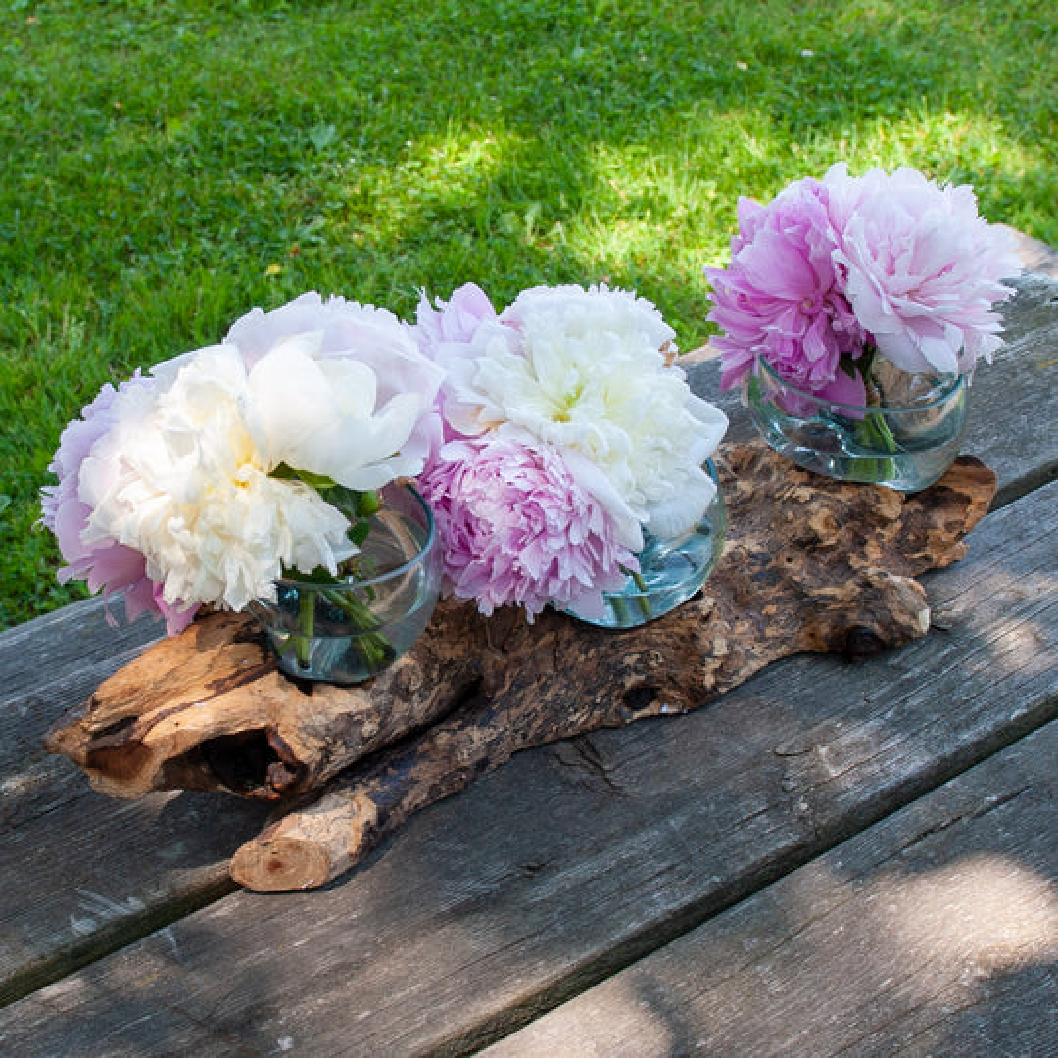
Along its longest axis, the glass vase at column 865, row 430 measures 4.9 inches.
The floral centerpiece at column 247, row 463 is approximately 7.8 inches in width.
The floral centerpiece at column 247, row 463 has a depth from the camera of 34.4 inches.
